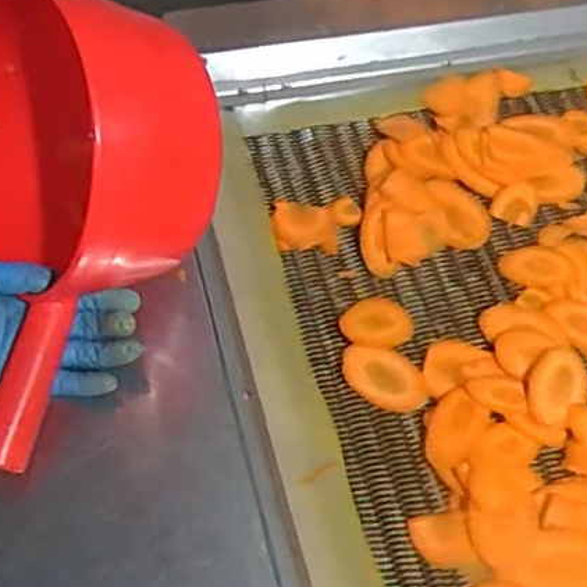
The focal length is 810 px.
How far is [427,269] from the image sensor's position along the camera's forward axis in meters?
0.69

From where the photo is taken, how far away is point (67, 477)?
53.7 cm

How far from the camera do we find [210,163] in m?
0.53

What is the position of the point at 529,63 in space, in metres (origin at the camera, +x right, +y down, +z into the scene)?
(0.236, -0.230, 0.819)

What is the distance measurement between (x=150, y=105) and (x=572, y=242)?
1.332 feet

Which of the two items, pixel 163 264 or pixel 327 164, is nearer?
pixel 163 264

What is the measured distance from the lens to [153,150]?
50.0 centimetres

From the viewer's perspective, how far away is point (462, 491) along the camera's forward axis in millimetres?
592

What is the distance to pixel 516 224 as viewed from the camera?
2.377ft

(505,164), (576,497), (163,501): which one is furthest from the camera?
(505,164)

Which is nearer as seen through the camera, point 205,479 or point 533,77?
point 205,479

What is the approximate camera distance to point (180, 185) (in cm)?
52.2

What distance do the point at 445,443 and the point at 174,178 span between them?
283 mm

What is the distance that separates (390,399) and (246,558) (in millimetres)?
183

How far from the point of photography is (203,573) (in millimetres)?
509

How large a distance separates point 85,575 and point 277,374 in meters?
0.20

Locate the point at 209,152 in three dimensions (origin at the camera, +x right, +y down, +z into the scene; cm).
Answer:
(-5.5, -9.2, 52.7)

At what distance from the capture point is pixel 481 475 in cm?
59.4

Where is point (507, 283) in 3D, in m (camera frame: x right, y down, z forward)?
(0.182, -0.009, 0.691)

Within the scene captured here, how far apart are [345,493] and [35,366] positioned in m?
0.23

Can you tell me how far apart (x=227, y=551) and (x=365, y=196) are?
352 millimetres

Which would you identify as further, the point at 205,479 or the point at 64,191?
the point at 64,191

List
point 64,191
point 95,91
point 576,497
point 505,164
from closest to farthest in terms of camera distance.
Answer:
point 95,91 < point 576,497 < point 64,191 < point 505,164
